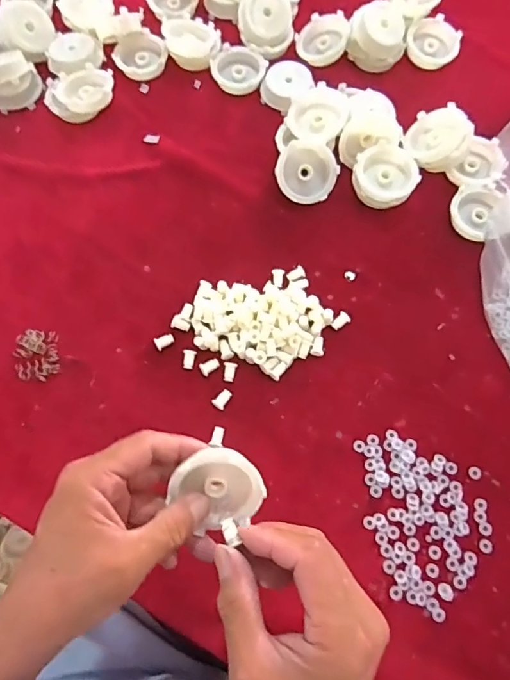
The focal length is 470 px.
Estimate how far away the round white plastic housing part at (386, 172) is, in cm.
46.0
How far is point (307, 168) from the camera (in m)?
0.456
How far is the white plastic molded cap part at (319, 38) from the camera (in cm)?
52.8
